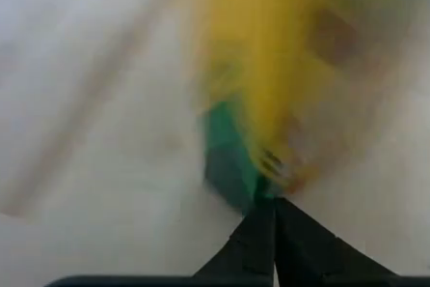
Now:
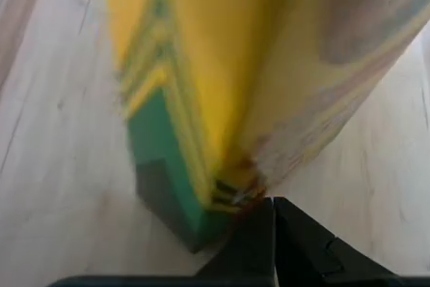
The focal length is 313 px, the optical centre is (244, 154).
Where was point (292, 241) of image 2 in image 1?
on the gripper
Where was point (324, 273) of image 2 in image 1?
on the gripper
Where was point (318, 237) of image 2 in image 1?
on the gripper
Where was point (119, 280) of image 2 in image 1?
on the gripper
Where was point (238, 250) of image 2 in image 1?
on the gripper
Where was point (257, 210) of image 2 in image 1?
on the gripper
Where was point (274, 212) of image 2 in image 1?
on the gripper
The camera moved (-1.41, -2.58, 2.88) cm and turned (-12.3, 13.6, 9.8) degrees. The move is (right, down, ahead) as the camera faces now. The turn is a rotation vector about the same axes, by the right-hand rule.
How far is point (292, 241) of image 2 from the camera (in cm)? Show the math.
In image 1: it moves with the camera, so can't triangulate
Estimated depth ≈ 7.6 cm
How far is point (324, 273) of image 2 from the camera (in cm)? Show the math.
In image 1: it moves with the camera, so can't triangulate
Estimated depth ≈ 5.9 cm
